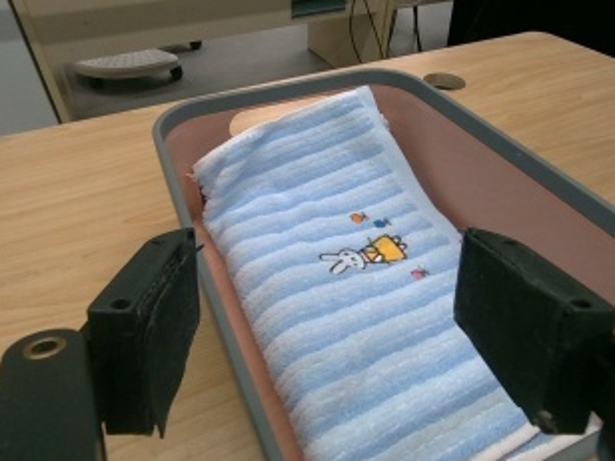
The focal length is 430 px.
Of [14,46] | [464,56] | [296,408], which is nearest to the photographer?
[296,408]

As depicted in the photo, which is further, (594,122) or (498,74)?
(498,74)

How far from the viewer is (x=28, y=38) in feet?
3.68

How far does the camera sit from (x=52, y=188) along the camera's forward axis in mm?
357

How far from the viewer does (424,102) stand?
0.32 m

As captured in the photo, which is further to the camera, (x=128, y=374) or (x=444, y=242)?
(x=444, y=242)

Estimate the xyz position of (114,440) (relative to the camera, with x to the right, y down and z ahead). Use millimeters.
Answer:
(-98, 106, 212)

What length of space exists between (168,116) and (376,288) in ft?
0.56

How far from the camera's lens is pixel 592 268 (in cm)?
22.6

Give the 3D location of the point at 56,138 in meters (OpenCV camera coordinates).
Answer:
(-0.250, -0.092, 0.417)

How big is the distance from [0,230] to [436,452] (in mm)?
334

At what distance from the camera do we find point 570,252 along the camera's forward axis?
0.775ft

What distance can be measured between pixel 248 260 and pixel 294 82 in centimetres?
13.4

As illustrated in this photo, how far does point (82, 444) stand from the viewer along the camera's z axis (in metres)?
0.05

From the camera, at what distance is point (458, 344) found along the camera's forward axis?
236 millimetres

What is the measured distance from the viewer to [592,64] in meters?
0.57

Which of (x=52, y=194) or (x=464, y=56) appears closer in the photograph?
(x=52, y=194)

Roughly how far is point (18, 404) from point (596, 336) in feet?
0.28

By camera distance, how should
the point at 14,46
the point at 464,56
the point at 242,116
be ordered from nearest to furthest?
the point at 242,116 < the point at 464,56 < the point at 14,46

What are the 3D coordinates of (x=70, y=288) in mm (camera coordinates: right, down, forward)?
(-158, 39, 280)

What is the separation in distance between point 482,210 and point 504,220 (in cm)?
1.8

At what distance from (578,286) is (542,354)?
0.01 m

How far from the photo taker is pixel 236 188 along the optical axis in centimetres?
30.6
